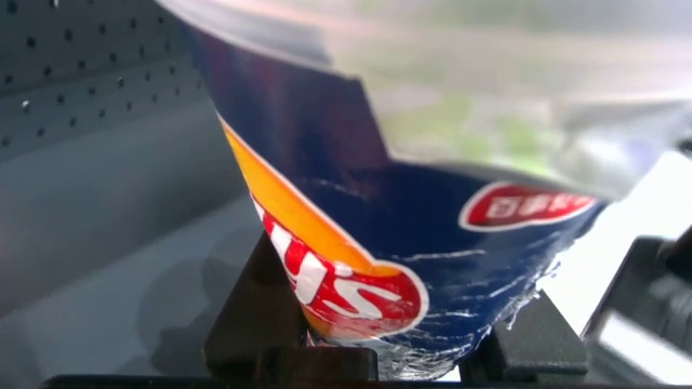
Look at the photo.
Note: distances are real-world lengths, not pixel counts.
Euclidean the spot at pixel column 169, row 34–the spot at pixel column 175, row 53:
18 millimetres
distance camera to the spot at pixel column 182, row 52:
341 millimetres
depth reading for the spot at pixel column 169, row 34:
324 millimetres
